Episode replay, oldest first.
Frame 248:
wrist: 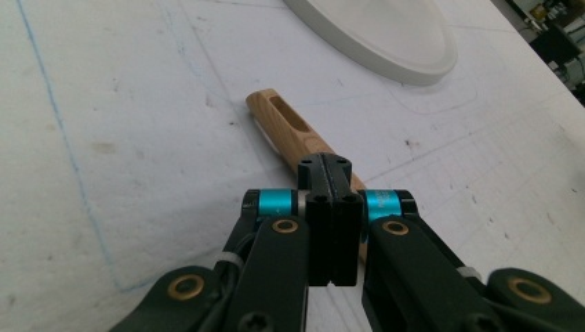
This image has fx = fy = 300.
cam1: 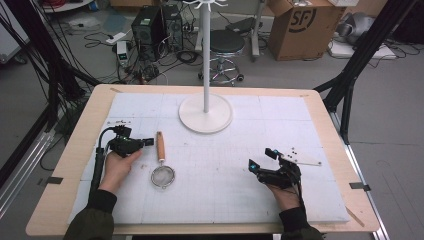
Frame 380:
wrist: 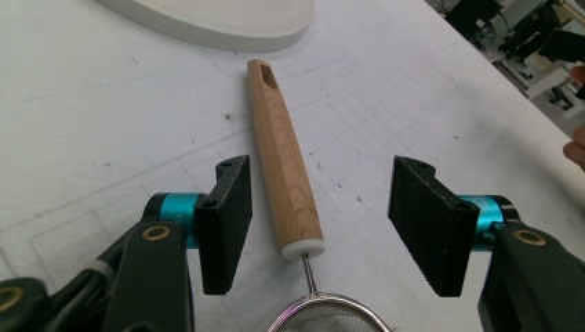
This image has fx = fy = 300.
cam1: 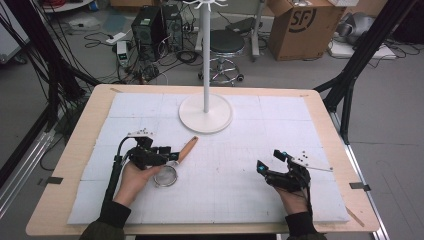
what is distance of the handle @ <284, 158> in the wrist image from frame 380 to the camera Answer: Its depth is about 5.9 inches.
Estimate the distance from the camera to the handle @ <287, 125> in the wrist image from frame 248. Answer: Estimated at 4.8 inches.
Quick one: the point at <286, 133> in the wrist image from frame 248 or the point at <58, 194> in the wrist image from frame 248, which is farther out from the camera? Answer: The point at <286, 133> in the wrist image from frame 248 is further away.
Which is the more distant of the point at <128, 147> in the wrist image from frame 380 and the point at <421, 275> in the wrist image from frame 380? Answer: My answer is the point at <421, 275> in the wrist image from frame 380.
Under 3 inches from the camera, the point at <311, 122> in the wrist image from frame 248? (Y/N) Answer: N
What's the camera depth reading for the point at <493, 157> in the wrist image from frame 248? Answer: It's about 9.5 inches away.
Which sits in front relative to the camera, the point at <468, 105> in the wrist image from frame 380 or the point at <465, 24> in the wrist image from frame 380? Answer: Should be the point at <468, 105> in the wrist image from frame 380.
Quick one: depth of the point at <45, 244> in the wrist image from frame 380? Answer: It's about 4.0 inches away.
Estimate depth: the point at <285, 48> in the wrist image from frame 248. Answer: 7.0 inches or so.
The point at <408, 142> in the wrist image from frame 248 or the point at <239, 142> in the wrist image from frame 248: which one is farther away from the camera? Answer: The point at <408, 142> in the wrist image from frame 248 is further.
